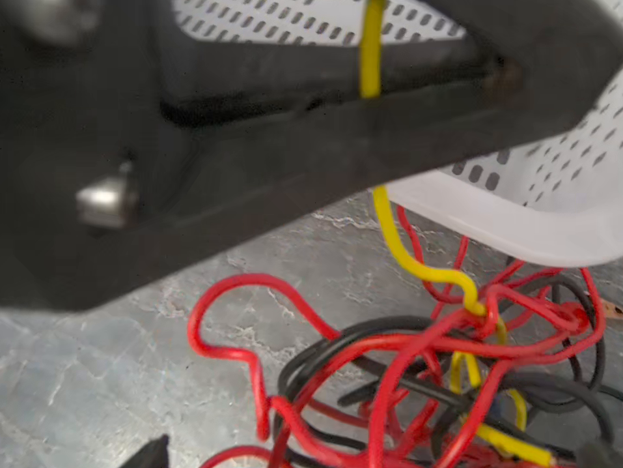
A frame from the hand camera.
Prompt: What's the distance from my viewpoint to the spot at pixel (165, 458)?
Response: I'd say 10.4 cm.

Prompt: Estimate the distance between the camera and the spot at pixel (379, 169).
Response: Approximately 6.0 cm.

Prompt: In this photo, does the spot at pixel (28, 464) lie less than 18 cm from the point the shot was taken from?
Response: No

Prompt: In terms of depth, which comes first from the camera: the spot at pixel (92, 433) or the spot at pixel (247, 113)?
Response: The spot at pixel (247, 113) is closest.

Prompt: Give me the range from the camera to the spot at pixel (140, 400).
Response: 22.9 cm, roughly.

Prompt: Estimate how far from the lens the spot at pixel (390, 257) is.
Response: 22.3 cm.

